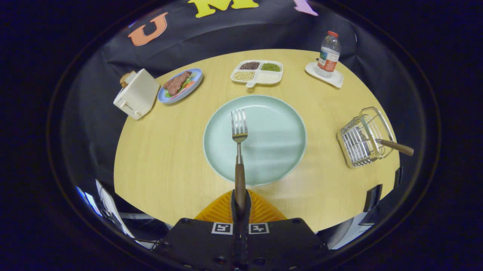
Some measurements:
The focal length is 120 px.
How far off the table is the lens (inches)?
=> About 9.1 inches.
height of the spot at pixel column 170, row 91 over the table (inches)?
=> About 1.2 inches.
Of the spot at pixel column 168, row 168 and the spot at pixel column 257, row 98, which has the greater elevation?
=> The spot at pixel column 257, row 98.
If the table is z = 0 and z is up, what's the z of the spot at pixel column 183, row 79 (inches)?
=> About 1.2 inches.
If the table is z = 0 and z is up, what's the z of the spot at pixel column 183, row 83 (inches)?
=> About 0.8 inches.
